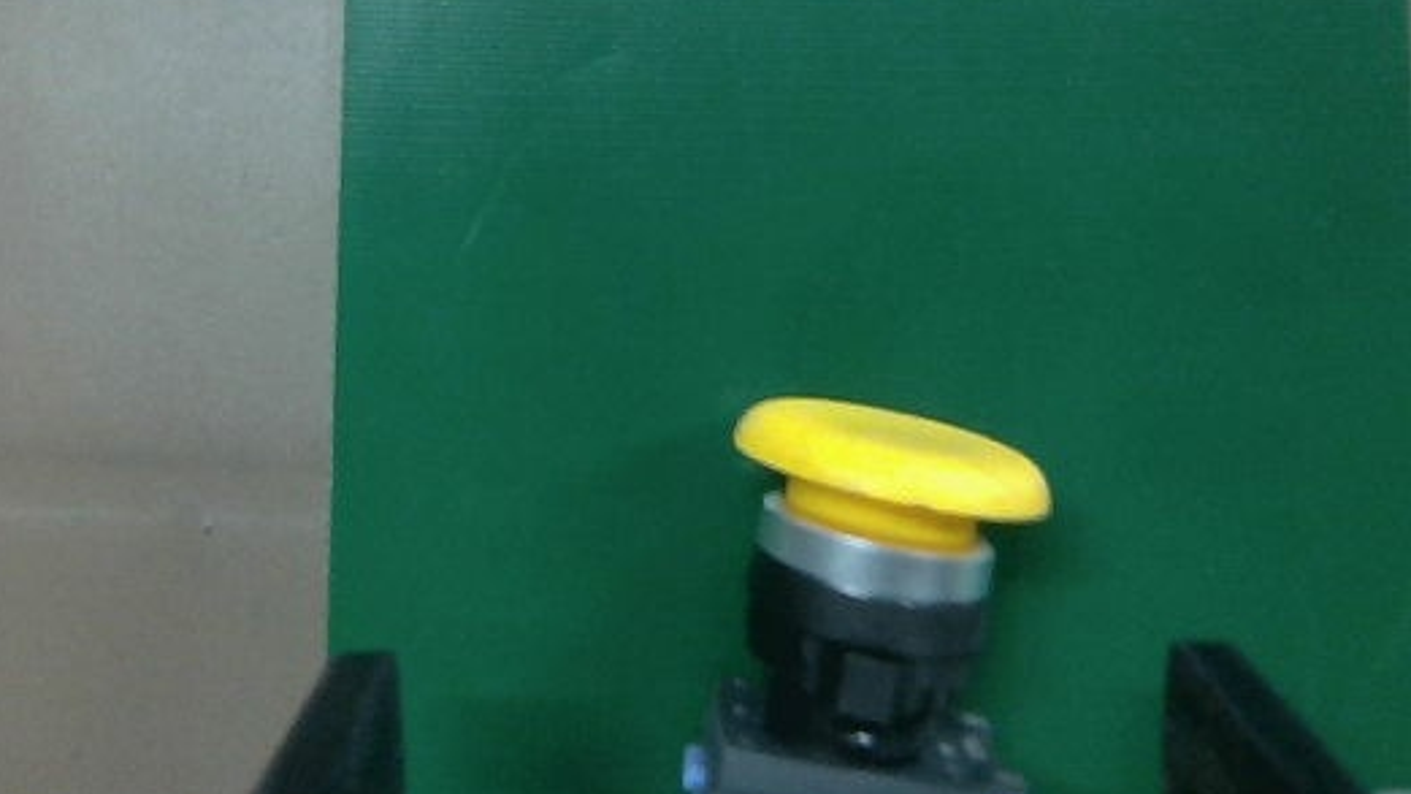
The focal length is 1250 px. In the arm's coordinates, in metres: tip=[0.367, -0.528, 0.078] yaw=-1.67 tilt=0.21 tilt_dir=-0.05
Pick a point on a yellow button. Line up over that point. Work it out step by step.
Yellow button: pixel (886, 508)
Going straight down, the gripper lands at: (778, 684)
Offset right in the picture ~ 0.013 m
Offset up in the picture ~ 0.024 m
Picture right, in the arm's axes = (cos(yaw), sin(yaw)) = (cos(-1.67), sin(-1.67)) = (-0.099, -0.995)
Picture up, in the arm's axes = (-sin(yaw), cos(yaw)) = (0.995, -0.099)
Move = offset right * picture right + offset up * picture up = 0.013 * (-0.099, -0.995) + 0.024 * (0.995, -0.099) = (0.023, -0.015) m
Target = tip + move = (0.367, -0.528) + (0.023, -0.015) = (0.390, -0.543) m
Length of the move = sqrt(0.023**2 + (-0.015)**2) = 0.027 m
Already lined up (within 0.02 m)? 0.027 >= 0.02, so no
